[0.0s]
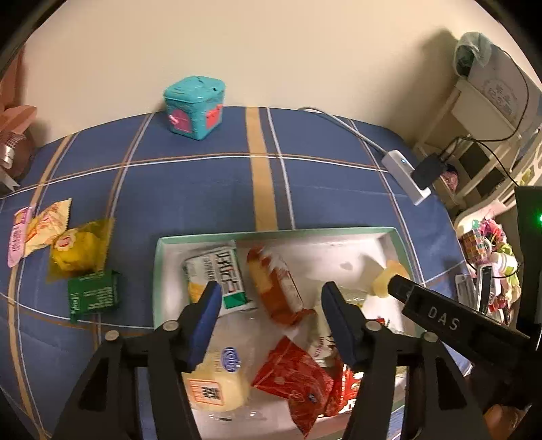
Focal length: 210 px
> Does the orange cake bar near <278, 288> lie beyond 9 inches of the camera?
no
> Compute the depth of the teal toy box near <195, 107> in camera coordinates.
9.4 inches
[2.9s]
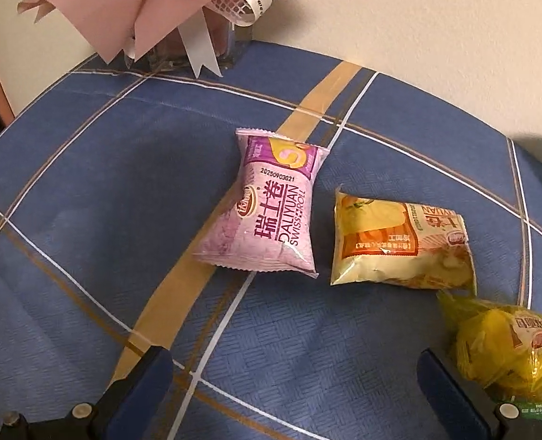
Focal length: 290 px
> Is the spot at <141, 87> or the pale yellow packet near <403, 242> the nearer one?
the pale yellow packet near <403, 242>
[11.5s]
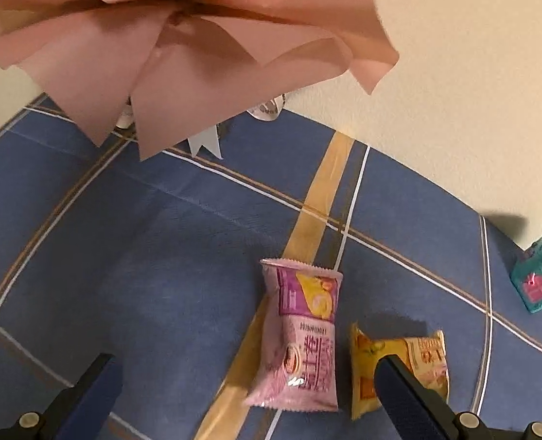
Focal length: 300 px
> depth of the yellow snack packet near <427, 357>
7.1 inches
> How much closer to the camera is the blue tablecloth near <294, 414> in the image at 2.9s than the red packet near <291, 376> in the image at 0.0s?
0.8 inches
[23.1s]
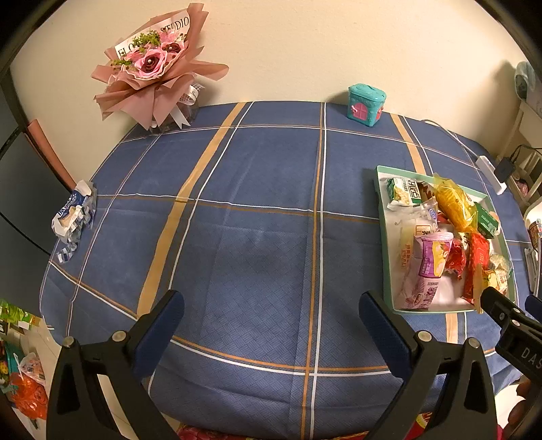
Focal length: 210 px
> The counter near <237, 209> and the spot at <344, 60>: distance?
18.4 inches
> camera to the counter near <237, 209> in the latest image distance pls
12.3 inches
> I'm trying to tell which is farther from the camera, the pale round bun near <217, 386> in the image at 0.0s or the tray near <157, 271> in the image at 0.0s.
the tray
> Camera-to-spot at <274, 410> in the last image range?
6.6 inches
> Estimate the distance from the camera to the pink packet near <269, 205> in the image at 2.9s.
6.0 inches
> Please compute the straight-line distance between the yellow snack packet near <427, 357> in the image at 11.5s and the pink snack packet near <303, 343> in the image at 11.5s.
3.9 inches
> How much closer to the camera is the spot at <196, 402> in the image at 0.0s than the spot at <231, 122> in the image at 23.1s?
13.2 inches
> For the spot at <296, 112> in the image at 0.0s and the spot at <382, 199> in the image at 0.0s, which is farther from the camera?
the spot at <296, 112> in the image at 0.0s
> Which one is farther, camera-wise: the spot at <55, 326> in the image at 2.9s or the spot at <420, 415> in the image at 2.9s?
the spot at <55, 326> in the image at 2.9s
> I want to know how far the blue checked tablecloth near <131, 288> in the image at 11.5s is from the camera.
7.7 inches
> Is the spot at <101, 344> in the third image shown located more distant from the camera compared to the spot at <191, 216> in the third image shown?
no
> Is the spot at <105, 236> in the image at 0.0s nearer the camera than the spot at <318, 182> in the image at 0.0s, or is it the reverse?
the spot at <105, 236> in the image at 0.0s
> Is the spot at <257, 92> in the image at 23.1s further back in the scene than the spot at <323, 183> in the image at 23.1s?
yes
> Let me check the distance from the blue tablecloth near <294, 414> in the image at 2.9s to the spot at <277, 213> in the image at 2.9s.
4.1 inches
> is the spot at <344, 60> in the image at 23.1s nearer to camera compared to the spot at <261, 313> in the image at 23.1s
no
